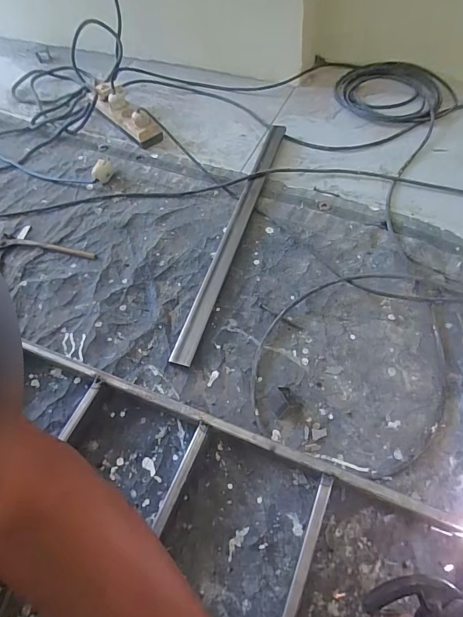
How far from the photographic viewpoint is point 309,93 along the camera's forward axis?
93.6cm

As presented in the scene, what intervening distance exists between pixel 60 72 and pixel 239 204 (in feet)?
2.424

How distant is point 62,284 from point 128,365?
0.213m

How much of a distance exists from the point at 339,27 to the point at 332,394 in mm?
901

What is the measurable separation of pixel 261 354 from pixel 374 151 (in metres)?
0.535

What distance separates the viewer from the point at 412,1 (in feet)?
2.591

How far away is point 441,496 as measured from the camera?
0.435 metres

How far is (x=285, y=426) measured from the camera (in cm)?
50.2

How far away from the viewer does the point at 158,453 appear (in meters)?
0.501

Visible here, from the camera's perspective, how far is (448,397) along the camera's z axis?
0.496 meters

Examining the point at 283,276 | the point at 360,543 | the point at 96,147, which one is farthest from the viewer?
the point at 96,147

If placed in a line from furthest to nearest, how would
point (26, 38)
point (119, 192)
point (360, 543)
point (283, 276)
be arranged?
point (26, 38) > point (119, 192) > point (283, 276) > point (360, 543)

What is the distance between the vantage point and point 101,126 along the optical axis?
938 millimetres

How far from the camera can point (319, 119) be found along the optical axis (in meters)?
0.871

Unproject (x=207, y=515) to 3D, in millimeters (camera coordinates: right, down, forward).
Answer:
(-28, 248, 455)

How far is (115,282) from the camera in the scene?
26.10 inches

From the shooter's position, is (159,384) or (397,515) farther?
(159,384)

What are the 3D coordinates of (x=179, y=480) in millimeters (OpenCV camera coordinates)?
(-61, 203, 448)

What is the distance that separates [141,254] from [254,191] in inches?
9.84

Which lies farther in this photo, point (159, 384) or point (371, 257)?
point (371, 257)

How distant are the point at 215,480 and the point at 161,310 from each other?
0.899ft

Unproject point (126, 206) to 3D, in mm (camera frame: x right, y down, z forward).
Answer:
(-211, -207, 764)

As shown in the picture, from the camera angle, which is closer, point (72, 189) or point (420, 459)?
point (420, 459)
